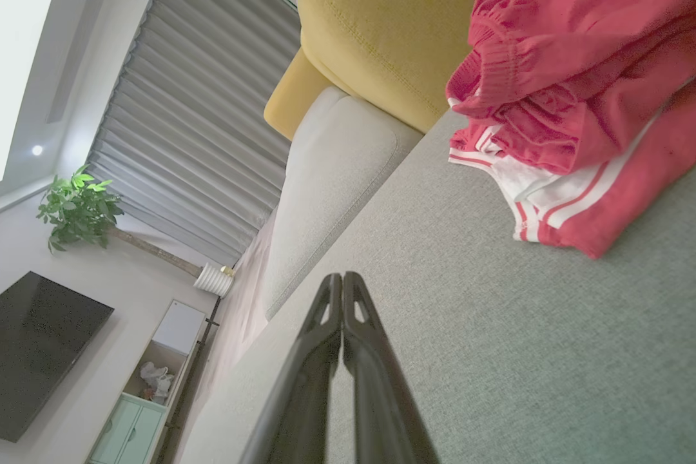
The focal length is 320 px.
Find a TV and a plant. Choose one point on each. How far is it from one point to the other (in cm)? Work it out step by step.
TV: at (4, 360), depth ~ 199.2 cm
Plant: at (78, 205), depth ~ 300.1 cm
Gap across the image ~ 121.9 cm
Depth gap = 300.1 - 199.2 = 100.9 cm
Distance = sqrt(gap across the image**2 + depth gap**2) = sqrt(121.9**2 + 100.9**2) = 158.2 cm
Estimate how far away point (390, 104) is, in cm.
65.3
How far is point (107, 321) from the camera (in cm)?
274.1
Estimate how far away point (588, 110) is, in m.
0.16
